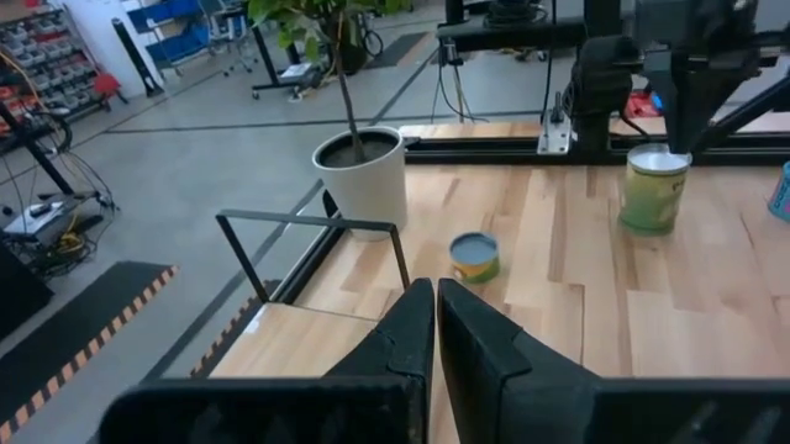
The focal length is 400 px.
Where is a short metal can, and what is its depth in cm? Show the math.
Pixel: (473, 247)
Edge pixels: (451, 260), (498, 255)
Size in pixels = √((498 − 451)² + (260 − 255)²) = 47 px
True size ≈ 5.8 cm
Depth = focal length × true size ÷ size in pixels = 400 × 5.8 ÷ 47 = 49.4 cm
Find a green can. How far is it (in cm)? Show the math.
Pixel: (657, 168)
Edge pixels: (639, 235), (662, 144)
Size in pixels = √((662 − 639)² + (235 − 144)²) = 94 px
True size ≈ 11.8 cm
Depth = focal length × true size ÷ size in pixels = 400 × 11.8 ÷ 94 = 50.2 cm
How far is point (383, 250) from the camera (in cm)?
59.9
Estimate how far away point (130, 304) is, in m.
2.011
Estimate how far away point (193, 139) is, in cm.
391.5
